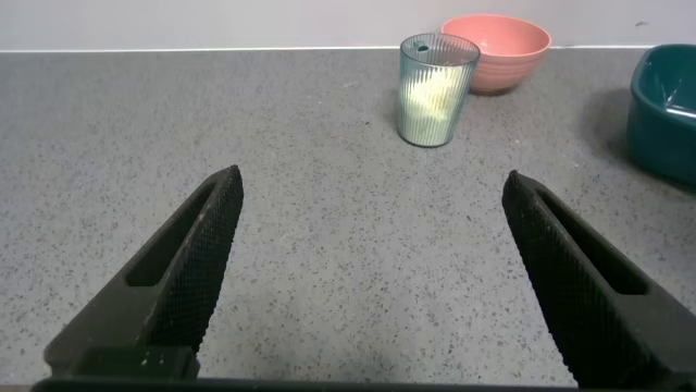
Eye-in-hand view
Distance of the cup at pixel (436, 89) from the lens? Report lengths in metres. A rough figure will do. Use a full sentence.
The cup at pixel (436, 89) is at a depth of 0.37 metres.
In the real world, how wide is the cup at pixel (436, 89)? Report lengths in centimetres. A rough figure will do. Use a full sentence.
The cup at pixel (436, 89) is approximately 7 centimetres in width.
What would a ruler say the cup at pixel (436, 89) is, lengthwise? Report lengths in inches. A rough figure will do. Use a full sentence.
The actual length of the cup at pixel (436, 89) is close to 5 inches.
